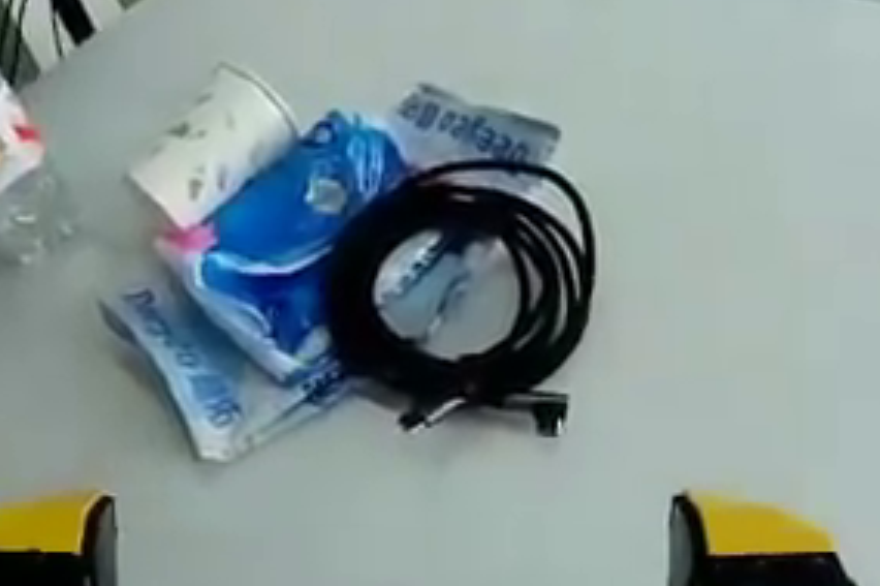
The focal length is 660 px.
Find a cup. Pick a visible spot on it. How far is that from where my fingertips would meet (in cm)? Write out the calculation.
Where the fingertips would meet: at (428, 476), depth ~ 12.8 cm
Cup: at (196, 144), depth ~ 31.7 cm
Ahead = object depth - fingertip depth = 31.7 - 12.8 = 18.9 cm
Right of the fingertips ~ -10.0 cm
Down from the fingertips ~ -8.8 cm
Distance = sqrt(ahead**2 + right**2 + down**2) = sqrt(18.9**2 + (-10.0)**2 + (-8.8)**2) = 23.1 cm
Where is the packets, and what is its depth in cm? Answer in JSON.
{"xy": [252, 293], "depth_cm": 26.8}
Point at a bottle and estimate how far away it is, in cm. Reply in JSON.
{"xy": [23, 209], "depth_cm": 33.4}
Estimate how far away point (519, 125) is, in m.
0.31
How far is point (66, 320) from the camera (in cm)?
32.3
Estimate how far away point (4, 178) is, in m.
0.32
